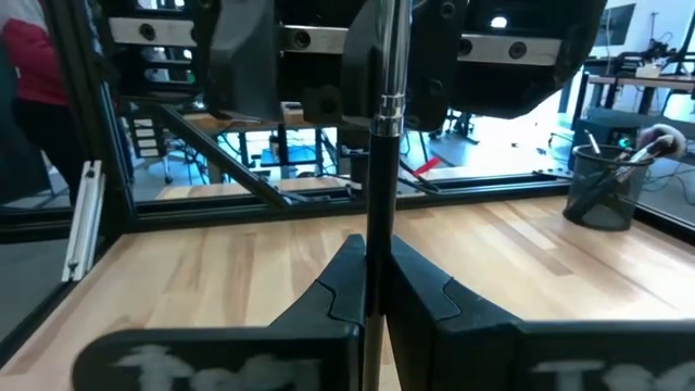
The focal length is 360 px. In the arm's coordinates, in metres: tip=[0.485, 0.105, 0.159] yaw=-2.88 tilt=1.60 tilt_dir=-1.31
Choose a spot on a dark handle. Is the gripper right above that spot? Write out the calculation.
Dark handle: pixel (379, 217)
Where the gripper would land: below the image
Offset right in the image ≈ -0.001 m
Offset up in the image ≈ -0.015 m (measured in the arm's xy plane; from this camera angle, the point appears above the landing spot)
Image right, in the arm's axes = (cos(yaw), sin(yaw)) = (cos(-2.88), sin(-2.88)) = (-0.966, -0.259)
Image up, in the arm's axes = (-sin(yaw), cos(yaw)) = (0.259, -0.966)
Move = offset right × image right + offset up × image up = -0.001 × (-0.966, -0.259) + (-0.015) × (0.259, -0.966) = (-0.003, 0.015) m
Goal = tip + move = (0.485, 0.105) + (-0.003, 0.015) = (0.482, 0.120) m
Distance to move = √((-0.003)² + 0.015²) = 0.015 m
Lined up (within 0.02 m)? 0.015 < 0.02, so yes
